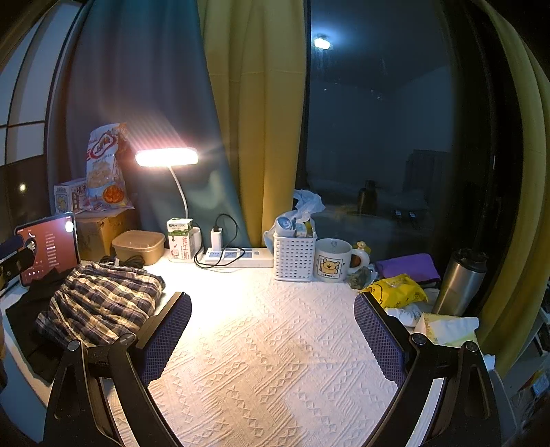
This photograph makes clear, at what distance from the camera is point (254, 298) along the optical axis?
0.436 metres

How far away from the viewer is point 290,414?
199mm

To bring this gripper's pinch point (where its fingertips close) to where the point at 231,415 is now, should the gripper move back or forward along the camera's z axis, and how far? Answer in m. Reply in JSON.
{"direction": "forward", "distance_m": 0.064}

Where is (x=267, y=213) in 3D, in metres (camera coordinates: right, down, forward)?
(-0.015, -0.056, 0.532)

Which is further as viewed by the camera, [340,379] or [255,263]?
[255,263]

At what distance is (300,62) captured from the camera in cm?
33.5

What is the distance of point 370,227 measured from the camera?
655 mm

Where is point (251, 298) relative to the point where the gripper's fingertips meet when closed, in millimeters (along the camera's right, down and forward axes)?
(-49, 98, 304)

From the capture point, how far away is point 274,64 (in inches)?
13.31

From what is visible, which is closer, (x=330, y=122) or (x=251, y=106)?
(x=251, y=106)

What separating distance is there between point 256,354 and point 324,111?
0.656 meters

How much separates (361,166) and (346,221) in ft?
0.624

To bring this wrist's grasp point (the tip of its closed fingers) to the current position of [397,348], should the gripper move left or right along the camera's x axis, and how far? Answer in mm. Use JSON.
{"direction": "right", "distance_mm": 45}

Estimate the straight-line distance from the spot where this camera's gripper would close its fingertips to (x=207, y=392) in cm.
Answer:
22.3

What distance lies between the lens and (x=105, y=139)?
45.5 cm

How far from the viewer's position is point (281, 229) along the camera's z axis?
451mm

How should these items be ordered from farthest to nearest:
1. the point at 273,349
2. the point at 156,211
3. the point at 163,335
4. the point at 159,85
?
the point at 156,211, the point at 159,85, the point at 273,349, the point at 163,335

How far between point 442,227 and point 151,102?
3.670ft

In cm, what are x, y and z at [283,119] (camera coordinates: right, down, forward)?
(2.1, -24.8, 40.4)

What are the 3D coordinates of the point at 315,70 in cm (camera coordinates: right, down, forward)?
(13.0, -51.5, 50.3)

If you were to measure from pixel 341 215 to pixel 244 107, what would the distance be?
42.5 centimetres

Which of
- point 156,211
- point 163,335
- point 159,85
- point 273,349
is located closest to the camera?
point 163,335

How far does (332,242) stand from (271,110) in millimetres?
346

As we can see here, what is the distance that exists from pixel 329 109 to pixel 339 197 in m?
0.287

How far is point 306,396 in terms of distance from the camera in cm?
22.6

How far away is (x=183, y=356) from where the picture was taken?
10.87 inches

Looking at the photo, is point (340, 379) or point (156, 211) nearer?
point (340, 379)
